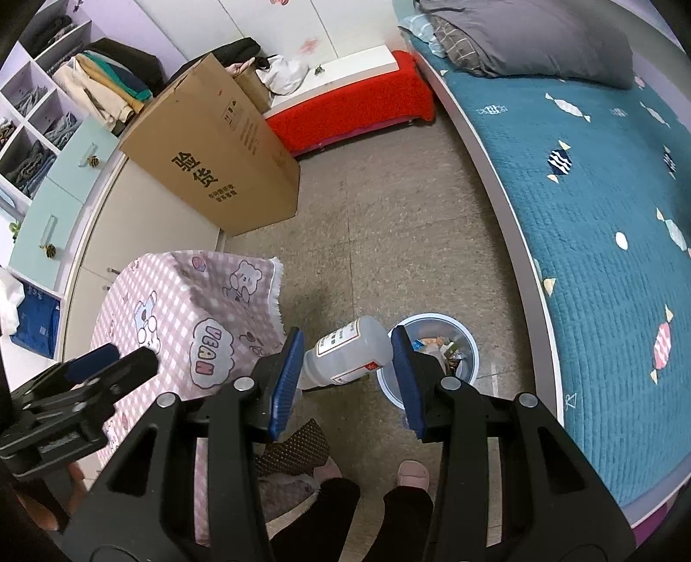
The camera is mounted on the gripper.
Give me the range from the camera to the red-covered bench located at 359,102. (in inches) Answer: From where the picture was taken, the red-covered bench located at 359,102 is about 40.5 inches away.
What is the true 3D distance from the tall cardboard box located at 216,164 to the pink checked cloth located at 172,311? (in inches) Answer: Between the tall cardboard box located at 216,164 and the pink checked cloth located at 172,311, the distance is 32.7 inches.
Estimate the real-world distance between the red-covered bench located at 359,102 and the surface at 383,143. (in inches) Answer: Between the red-covered bench located at 359,102 and the surface at 383,143, the distance is 10.4 inches.
